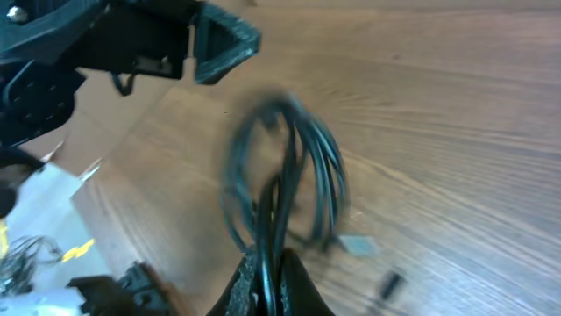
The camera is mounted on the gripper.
Given the surface at <475, 282> and the surface at <465, 189>, return the one closer to the camera.
A) the surface at <475, 282> B) the surface at <465, 189>
=> A) the surface at <475, 282>
Give me the range from the camera to the small black plug near <390, 283>.
A) 35.1 centimeters B) 16.3 centimeters
=> A) 35.1 centimeters
Of the pale connector near <355, 246> and the surface at <258, 298>, which has the smaller depth?
A) the surface at <258, 298> B) the pale connector near <355, 246>
=> A) the surface at <258, 298>
